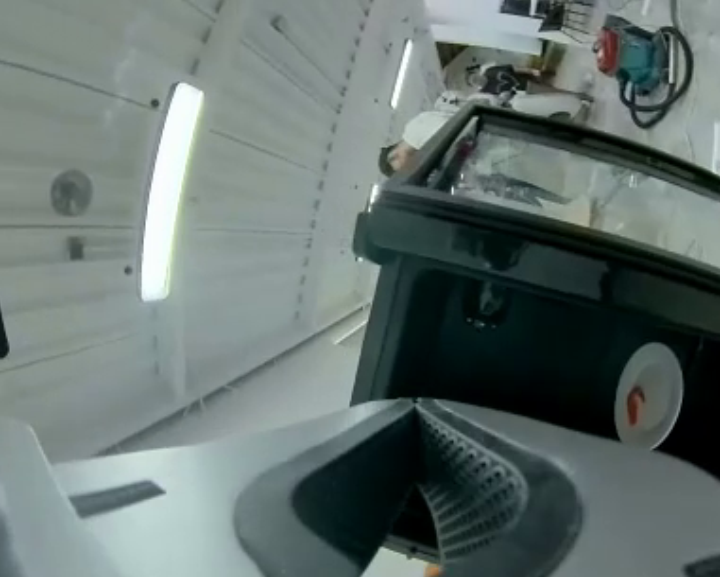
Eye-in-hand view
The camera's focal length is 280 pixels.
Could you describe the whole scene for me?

A grey gripper with dark, ridged fingers fills the bottom of a tilted view, close to a black structure and a round white dish with an orange-red item on it. Behind them is a pale panelled surface with bright strip lights. Further back there is a person in light clothing and a red and teal machine with a black hose.

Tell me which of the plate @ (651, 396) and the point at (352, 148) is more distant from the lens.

The point at (352, 148)

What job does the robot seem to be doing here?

Possibly handling something on a dish

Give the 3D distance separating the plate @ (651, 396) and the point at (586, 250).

~0.30 m

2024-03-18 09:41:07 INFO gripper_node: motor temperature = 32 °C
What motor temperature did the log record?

The log recorded a motor temperature of 32 °C.

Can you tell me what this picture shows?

It shows a tilted view past a grey gripper with dark ridged fingers towards a black structure and a white dish holding something orange-red, in a bright white room.

